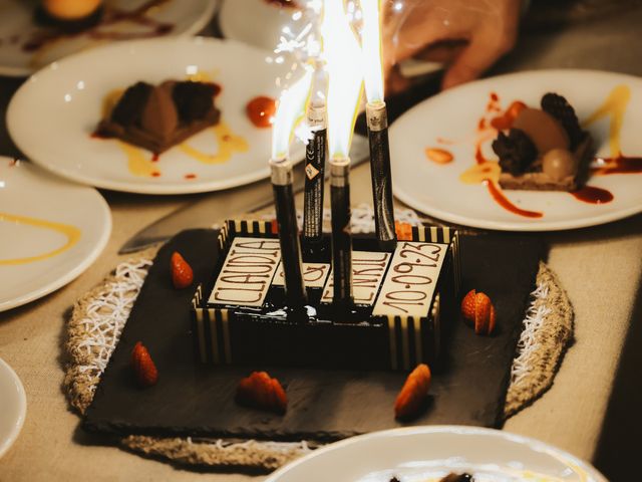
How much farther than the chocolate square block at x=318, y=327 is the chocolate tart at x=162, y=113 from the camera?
1.1 feet

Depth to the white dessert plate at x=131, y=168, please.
4.7 feet

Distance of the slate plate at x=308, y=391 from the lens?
3.6 feet

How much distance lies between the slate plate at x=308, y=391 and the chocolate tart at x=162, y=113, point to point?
1.4 feet

